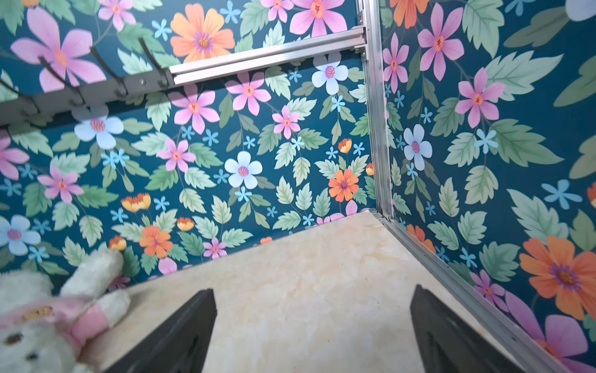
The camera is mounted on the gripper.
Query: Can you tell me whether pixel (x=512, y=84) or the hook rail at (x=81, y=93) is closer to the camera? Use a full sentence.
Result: Of pixel (x=512, y=84) and the hook rail at (x=81, y=93), the shallower in depth is pixel (x=512, y=84).
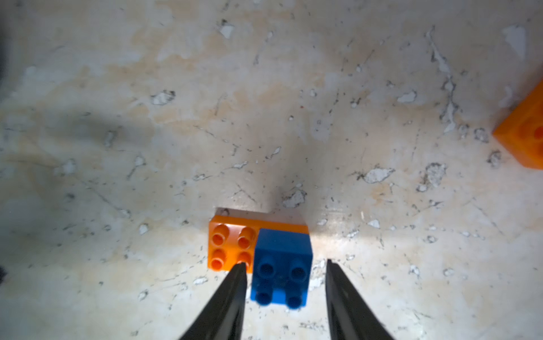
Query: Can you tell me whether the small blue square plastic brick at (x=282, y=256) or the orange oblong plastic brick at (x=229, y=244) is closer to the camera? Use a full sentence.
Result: Of the small blue square plastic brick at (x=282, y=256) and the orange oblong plastic brick at (x=229, y=244), the shallower in depth is the small blue square plastic brick.
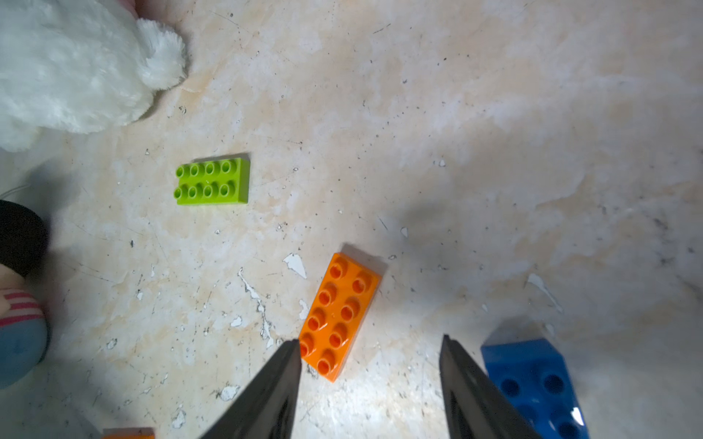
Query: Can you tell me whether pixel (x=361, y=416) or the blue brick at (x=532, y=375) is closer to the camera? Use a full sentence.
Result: Of pixel (x=361, y=416) and the blue brick at (x=532, y=375), the shallower in depth is the blue brick at (x=532, y=375).
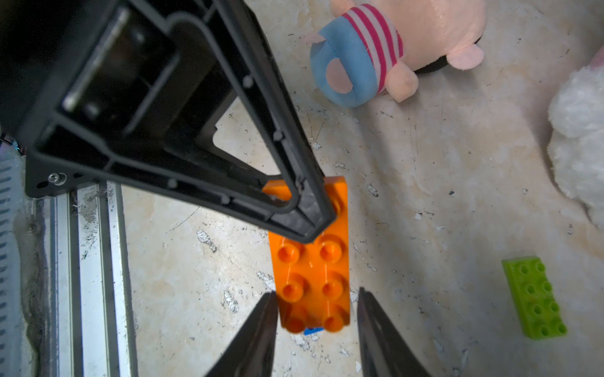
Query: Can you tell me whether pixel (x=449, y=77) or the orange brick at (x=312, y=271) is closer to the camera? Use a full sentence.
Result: Of pixel (x=449, y=77) and the orange brick at (x=312, y=271), the shallower in depth is the orange brick at (x=312, y=271).
